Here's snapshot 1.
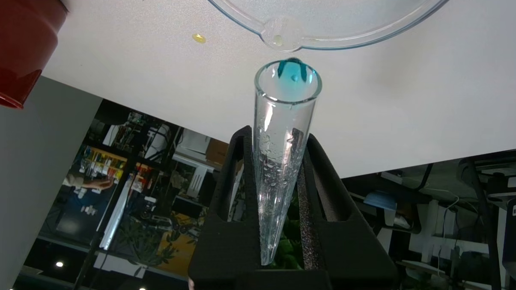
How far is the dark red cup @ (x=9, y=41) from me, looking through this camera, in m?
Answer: Approximately 0.183 m
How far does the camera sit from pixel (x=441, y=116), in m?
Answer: Approximately 0.207 m
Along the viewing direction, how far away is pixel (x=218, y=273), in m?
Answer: Approximately 0.068 m
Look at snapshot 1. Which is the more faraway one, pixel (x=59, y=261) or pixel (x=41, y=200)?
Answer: Pixel (x=59, y=261)
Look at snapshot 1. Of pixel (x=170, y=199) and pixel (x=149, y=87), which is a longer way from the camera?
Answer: Pixel (x=170, y=199)
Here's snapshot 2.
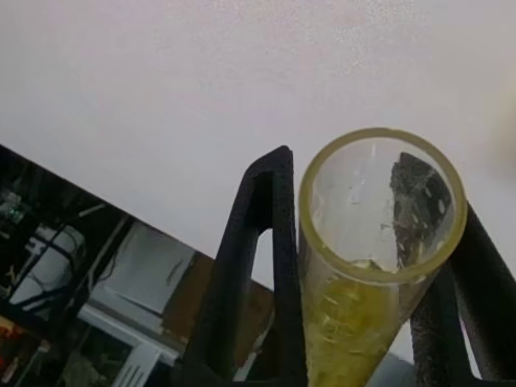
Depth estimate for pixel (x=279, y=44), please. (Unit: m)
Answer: Approximately 0.239 m
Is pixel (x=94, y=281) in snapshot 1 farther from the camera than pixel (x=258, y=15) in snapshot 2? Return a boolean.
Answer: True
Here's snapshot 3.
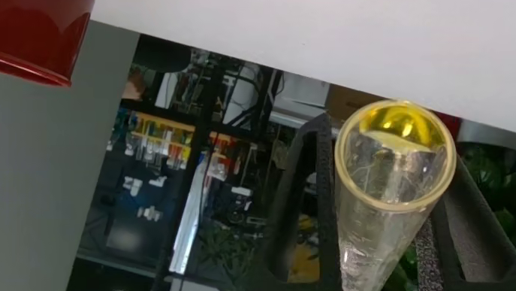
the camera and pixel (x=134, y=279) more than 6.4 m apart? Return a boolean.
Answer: False
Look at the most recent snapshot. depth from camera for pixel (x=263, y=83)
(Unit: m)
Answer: Approximately 2.642 m
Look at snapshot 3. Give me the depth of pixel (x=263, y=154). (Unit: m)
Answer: Approximately 2.668 m
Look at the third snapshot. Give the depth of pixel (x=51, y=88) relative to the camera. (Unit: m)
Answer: Approximately 0.732 m
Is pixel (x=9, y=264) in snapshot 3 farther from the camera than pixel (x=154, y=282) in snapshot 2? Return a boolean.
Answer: False
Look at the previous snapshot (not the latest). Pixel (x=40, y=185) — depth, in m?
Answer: Approximately 2.572 m
